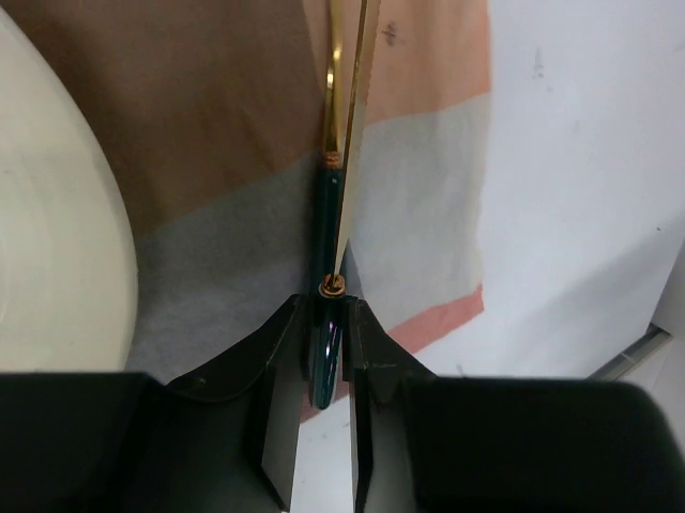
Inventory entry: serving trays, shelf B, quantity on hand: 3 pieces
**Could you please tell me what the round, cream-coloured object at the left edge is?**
It looks like a plate, only partly in view.

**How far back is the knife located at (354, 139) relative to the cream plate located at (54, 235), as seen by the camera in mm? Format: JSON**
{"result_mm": 36}

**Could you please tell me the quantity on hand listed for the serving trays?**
3 pieces

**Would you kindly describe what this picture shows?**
A black gripper is positioned over gold-coloured cutlery with dark green handles, lying on a multicoloured cloth beside a cream plate on a white surface.

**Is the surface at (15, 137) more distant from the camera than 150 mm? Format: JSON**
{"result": false}

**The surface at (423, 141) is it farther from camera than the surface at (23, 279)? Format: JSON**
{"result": true}

